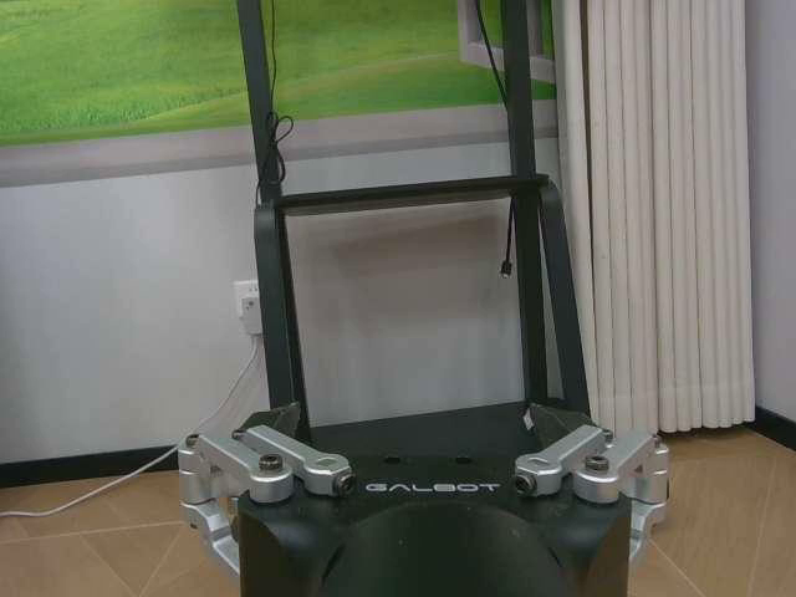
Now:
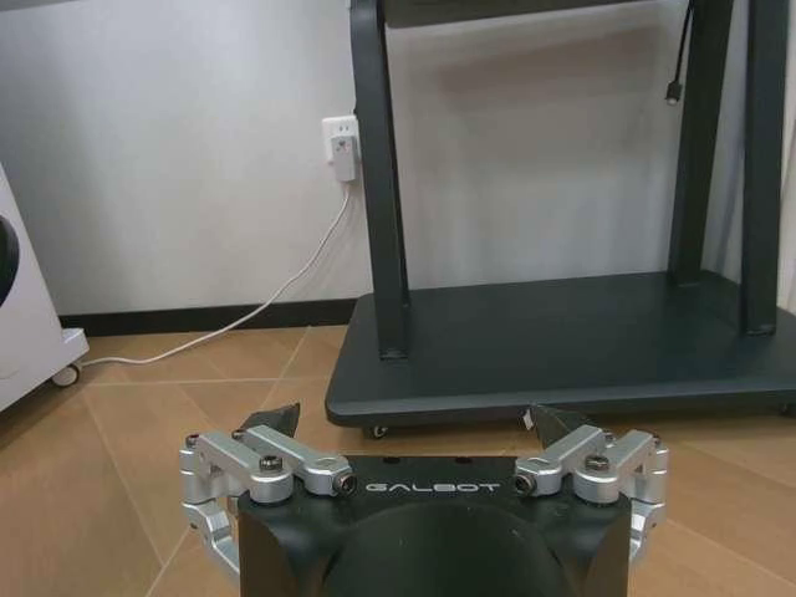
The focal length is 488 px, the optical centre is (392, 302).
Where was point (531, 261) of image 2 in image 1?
[417, 397]
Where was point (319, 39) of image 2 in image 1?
[232, 220]
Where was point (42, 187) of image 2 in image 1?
out of view
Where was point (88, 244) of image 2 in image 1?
out of view
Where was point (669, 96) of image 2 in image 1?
[503, 271]
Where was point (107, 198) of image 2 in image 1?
[24, 350]
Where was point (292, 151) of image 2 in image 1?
[207, 308]
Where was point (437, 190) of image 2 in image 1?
[334, 340]
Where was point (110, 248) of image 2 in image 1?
[20, 397]
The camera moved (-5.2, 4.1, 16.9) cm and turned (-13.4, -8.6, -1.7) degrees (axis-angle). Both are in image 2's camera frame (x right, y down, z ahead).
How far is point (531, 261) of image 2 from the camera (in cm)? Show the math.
In image 1: (417, 397)
Lens distortion: small
Without the rotation = (417, 397) rotated by (13.4, 8.6, 1.7) degrees = (490, 284)
Parallax in x = 490 − 531 = -41 px
Pixels from centre = 490 − 392 = 98 px
Depth = (focal length × move right − pixels from centre × move ahead) ÷ parallax = (488 × (-5.2) − 98 × 16.9) ÷ (-41) = (-2537.6 − 1656.2) ÷ (-41) = -4193.8 ÷ (-41) = 102.3 cm
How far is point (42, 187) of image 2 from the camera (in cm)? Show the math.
In image 1: out of view, so can't triangulate
Estimated depth ≈ 105.3 cm
